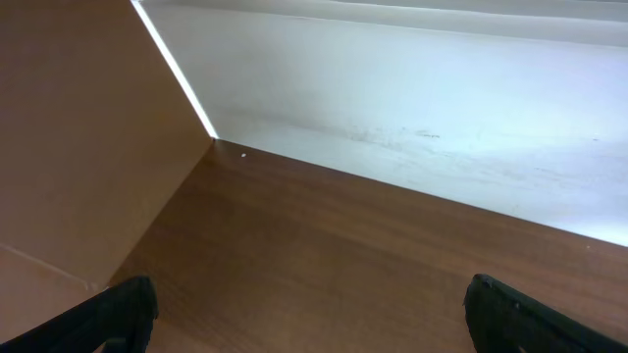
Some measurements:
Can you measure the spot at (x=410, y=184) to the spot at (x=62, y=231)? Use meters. Approximately 0.656 m.
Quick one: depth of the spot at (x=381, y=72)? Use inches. It's about 19.2 in away.
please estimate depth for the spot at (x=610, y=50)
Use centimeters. Roughly 34.6 cm.
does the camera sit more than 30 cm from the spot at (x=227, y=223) yes
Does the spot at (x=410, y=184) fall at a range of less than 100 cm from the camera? yes
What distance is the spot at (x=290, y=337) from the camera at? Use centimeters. I'd estimate 54.2 cm.
